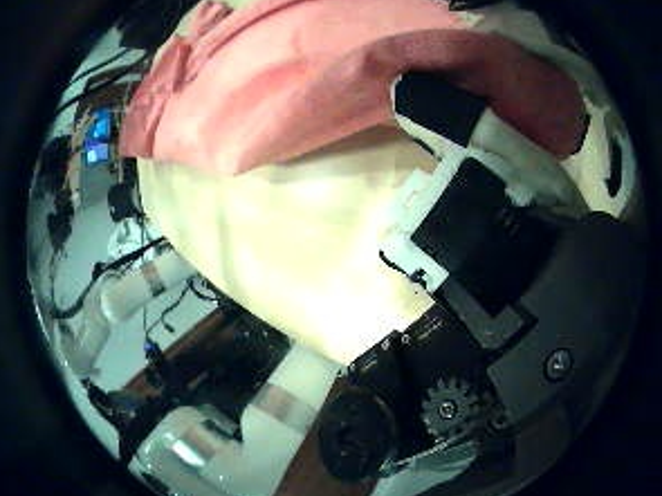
### Q: distance between point (234, 252) and point (315, 270) (cm)?
13.6 centimeters

### In this picture, how far from the camera is point (301, 344) (cm)?
26.3 centimeters

### Estimate the true distance between point (288, 203) and point (241, 221). I need it in cm.
8.2 centimeters

### Could you estimate how far point (250, 221) is from the camera (cm)?
18.8 centimeters

